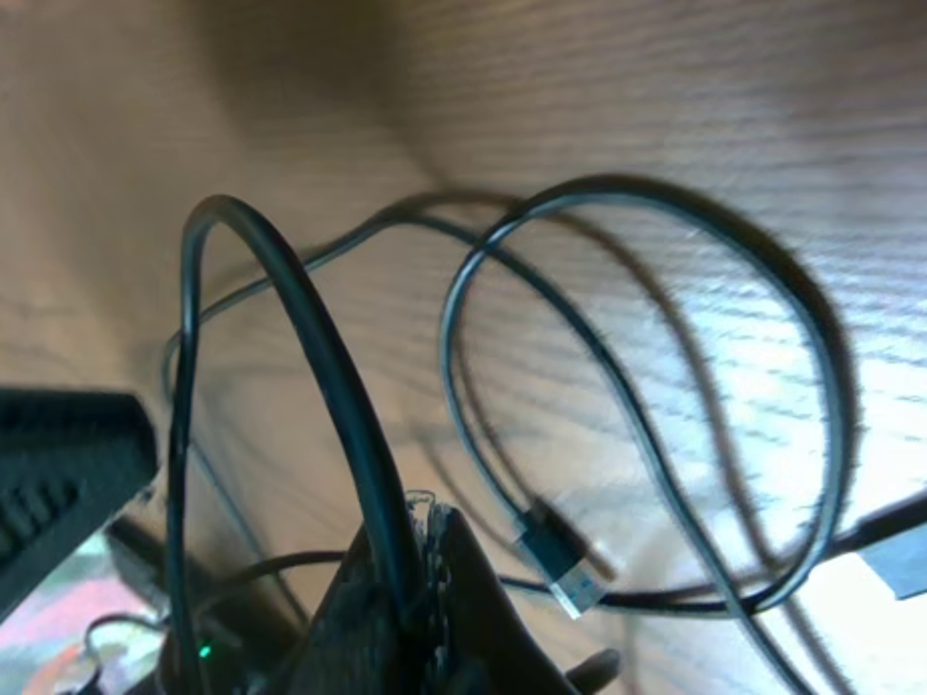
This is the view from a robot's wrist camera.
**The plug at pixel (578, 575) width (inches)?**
0.7 in

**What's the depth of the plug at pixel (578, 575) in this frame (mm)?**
212 mm

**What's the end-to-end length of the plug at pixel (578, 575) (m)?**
0.036 m

